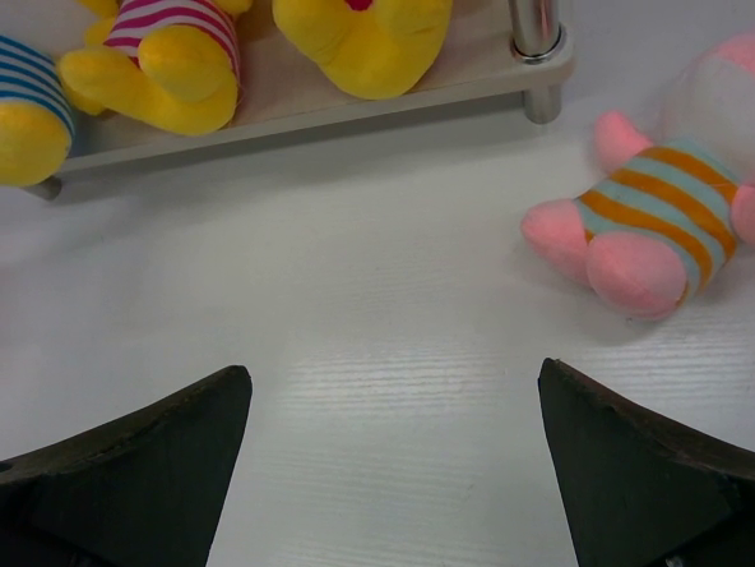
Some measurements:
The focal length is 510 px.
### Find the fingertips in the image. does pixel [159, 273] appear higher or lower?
Higher.

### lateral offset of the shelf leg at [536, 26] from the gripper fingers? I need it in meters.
Right 0.071m.

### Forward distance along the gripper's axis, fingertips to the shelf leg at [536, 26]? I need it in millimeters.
198mm.

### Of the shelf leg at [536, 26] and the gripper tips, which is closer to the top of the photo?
The shelf leg at [536, 26].

